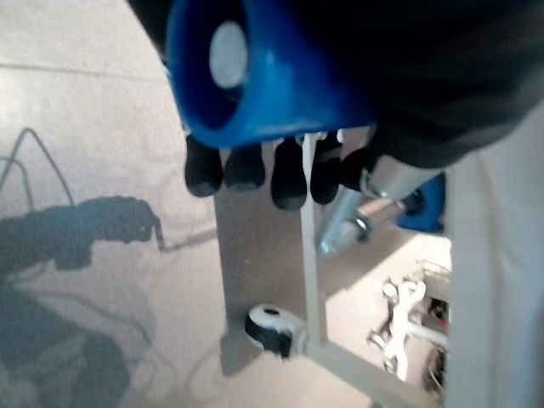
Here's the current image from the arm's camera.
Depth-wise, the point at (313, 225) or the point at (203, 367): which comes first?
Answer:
I'd say the point at (313, 225).
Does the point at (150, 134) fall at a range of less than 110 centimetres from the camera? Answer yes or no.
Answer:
yes
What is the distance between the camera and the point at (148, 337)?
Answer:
50.3 centimetres.
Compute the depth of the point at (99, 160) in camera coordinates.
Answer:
Maybe 42.5 centimetres.
